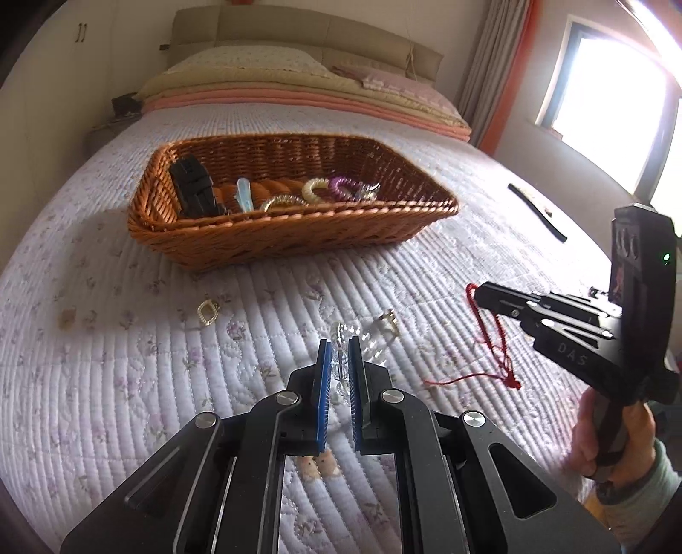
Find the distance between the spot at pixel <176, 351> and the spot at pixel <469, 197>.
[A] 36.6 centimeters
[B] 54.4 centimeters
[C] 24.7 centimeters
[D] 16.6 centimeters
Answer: B
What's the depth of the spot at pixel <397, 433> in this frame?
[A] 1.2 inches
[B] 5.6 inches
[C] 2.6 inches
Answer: C
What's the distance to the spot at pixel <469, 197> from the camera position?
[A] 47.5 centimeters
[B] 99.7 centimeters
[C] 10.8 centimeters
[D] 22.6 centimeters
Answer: A
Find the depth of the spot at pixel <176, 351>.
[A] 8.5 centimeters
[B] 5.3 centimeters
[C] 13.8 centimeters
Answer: C
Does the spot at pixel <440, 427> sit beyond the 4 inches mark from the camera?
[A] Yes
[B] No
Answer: B
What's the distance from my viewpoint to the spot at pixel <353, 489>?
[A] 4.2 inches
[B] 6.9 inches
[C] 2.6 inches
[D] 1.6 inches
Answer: A
